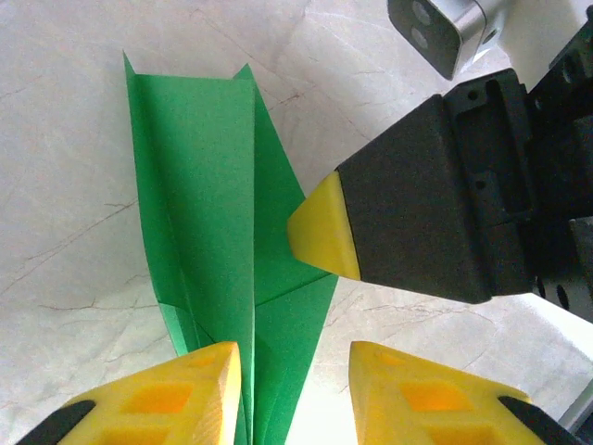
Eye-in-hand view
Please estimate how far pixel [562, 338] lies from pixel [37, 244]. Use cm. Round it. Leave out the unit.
35
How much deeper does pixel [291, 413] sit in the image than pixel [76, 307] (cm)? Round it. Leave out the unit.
2
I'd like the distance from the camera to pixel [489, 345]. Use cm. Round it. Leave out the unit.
24
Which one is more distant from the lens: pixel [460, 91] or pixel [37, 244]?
pixel [37, 244]
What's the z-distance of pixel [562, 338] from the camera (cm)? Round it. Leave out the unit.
29
